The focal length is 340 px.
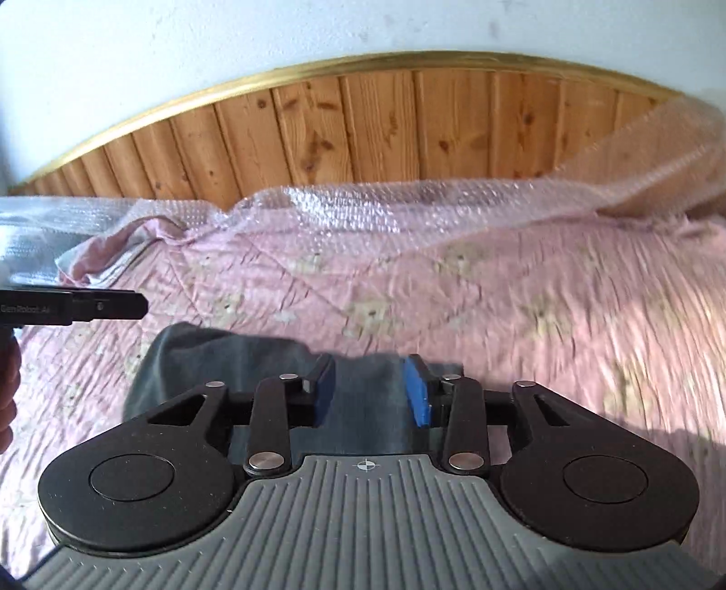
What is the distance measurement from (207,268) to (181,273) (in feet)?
0.161

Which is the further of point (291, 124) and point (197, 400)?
point (291, 124)

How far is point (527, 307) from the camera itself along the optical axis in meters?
0.321

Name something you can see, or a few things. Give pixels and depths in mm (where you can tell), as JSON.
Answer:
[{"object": "dark grey-blue garment", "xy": [254, 359]}, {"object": "pink teddy-bear quilt", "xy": [522, 318], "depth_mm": 312}]

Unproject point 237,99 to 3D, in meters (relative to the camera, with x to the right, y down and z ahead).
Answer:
(-0.175, -0.254, 0.364)

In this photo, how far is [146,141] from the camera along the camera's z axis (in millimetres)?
406

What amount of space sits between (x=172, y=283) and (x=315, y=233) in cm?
22.3

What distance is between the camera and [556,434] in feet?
0.207

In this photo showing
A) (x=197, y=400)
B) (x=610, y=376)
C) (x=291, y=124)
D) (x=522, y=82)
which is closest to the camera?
(x=197, y=400)

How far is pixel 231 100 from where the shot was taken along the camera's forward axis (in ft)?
1.200

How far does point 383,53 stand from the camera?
1.037 feet

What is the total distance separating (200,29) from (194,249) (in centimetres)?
33.5

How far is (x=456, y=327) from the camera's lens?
0.316 metres

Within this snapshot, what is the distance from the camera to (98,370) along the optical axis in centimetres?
32.1

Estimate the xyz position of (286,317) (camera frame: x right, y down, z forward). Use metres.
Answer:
(-0.090, 0.025, 0.354)

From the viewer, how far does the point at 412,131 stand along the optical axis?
37.8cm

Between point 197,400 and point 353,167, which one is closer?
point 197,400

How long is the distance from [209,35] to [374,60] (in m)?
0.223
